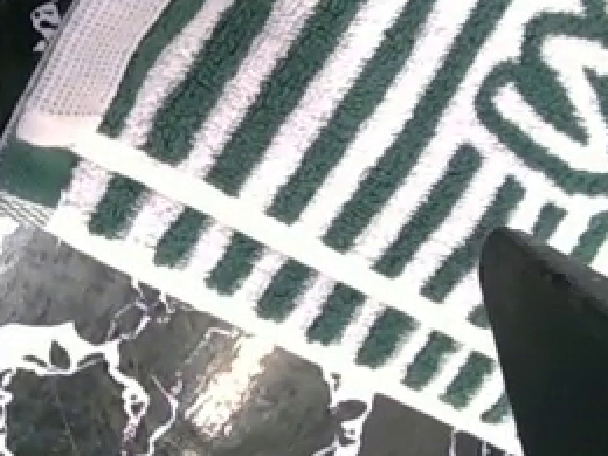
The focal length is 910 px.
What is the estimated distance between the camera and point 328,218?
212 millimetres

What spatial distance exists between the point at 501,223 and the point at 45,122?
0.117 meters

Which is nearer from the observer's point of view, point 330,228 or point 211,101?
point 211,101

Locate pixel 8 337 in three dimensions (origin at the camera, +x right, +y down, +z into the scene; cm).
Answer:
(-6.5, 2.4, 19.9)

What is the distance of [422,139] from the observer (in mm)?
209

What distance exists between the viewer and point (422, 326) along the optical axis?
0.783 feet

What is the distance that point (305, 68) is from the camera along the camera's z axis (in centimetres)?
19.0

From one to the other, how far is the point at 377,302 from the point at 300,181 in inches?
1.73

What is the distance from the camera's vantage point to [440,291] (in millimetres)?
232

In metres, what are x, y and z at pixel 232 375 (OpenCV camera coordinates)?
(-0.018, 0.036, 0.227)

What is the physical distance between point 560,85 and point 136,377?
121mm

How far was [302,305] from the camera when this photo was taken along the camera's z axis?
0.223 metres

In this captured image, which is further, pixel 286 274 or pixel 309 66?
pixel 286 274

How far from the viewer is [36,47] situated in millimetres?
175

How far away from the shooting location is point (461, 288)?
23.3cm

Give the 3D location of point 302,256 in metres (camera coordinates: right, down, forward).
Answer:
(-0.001, 0.006, 0.215)

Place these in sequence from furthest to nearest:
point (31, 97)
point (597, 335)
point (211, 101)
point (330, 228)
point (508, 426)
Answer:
point (508, 426) > point (330, 228) > point (211, 101) > point (31, 97) > point (597, 335)

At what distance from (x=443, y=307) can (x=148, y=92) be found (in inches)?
3.87

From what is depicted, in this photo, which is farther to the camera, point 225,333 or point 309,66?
point 225,333

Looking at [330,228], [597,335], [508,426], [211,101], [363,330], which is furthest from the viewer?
[508,426]

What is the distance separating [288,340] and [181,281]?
1.36 inches

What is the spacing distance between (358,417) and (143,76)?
0.117 metres

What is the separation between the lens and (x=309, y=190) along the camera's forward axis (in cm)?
20.6
